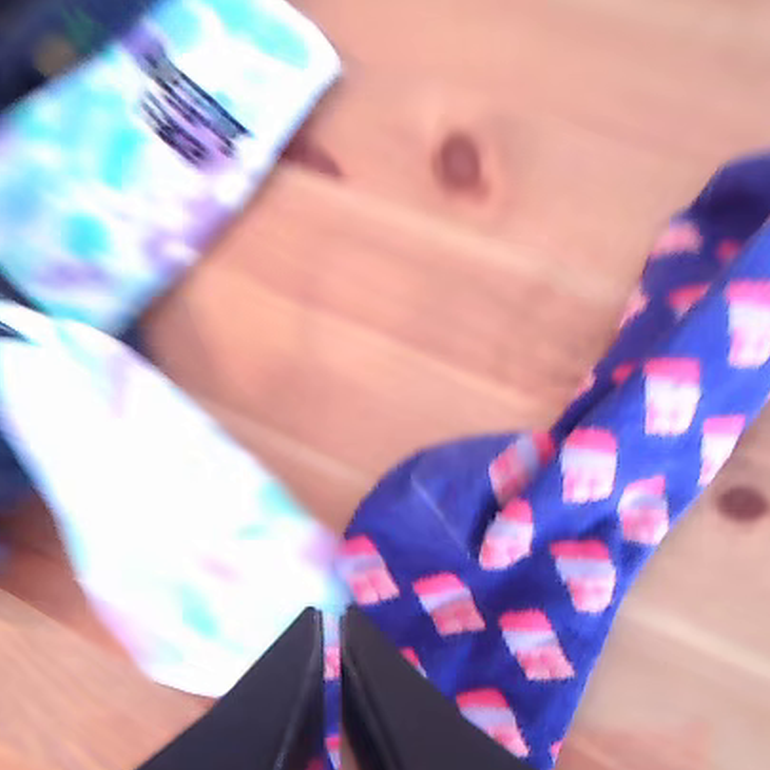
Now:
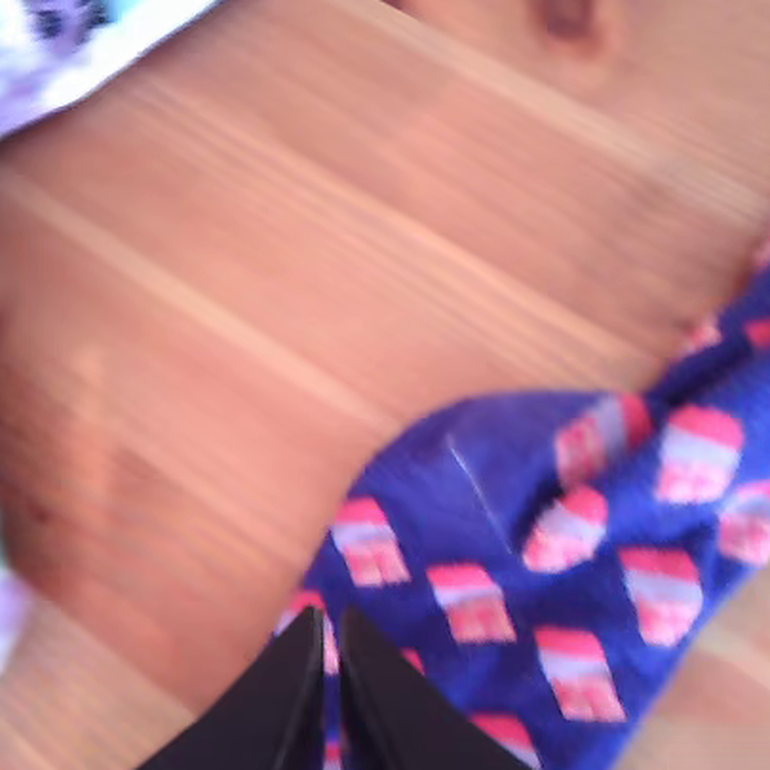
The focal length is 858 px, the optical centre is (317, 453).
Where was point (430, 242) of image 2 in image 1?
[383, 344]
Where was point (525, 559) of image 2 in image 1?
[481, 561]
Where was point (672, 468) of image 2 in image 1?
[570, 476]
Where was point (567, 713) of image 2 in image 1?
[530, 676]
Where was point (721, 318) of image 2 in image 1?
[595, 370]
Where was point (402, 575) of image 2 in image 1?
[393, 591]
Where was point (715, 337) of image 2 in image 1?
[592, 382]
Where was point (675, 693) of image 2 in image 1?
[614, 654]
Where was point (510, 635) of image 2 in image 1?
[480, 625]
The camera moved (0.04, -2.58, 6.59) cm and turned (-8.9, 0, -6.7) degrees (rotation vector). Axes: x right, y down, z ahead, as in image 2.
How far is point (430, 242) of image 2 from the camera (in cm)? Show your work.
In image 1: (383, 344)
Lens distortion: small
With the camera's turn undone = (383, 344) rotated by (8.9, 0, 6.7) degrees = (406, 214)
Shift in y = 214 − 242 = -28 px
Pixels from centre = 214 − 453 = -239 px
Depth = (focal length × move down − pixels from centre × move ahead) ÷ shift = (858 × (-2.58) − (-239) × 6.59) ÷ (-28) = (-2213.64 − (-1575.01)) ÷ (-28) = -638.63 ÷ (-28) = 22.8 cm
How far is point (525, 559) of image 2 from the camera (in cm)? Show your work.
In image 1: (481, 561)
Lens distortion: small
With the camera's turn undone = (481, 561) rotated by (8.9, 0, 6.7) degrees = (474, 446)
Shift in y = 446 − 559 = -113 px
Pixels from centre = 446 − 453 = -7 px
Depth = (focal length × move down − pixels from centre × move ahead) ÷ shift = (858 × (-2.58) − (-7) × 6.59) ÷ (-113) = (-2213.64 − (-46.13)) ÷ (-113) = -2167.51 ÷ (-113) = 19.2 cm
